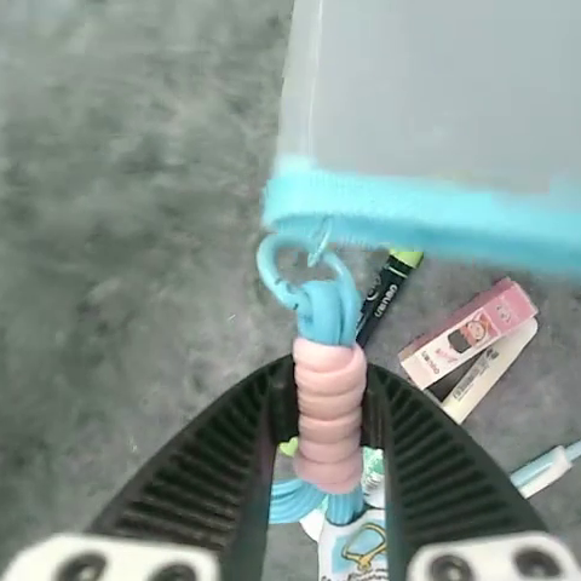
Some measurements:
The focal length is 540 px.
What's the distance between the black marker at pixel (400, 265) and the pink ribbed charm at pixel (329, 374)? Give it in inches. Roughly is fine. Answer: 5 inches
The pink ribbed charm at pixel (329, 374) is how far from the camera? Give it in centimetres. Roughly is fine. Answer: 12 centimetres
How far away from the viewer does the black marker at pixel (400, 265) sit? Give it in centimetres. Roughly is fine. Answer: 24 centimetres
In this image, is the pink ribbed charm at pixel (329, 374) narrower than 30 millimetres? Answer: yes
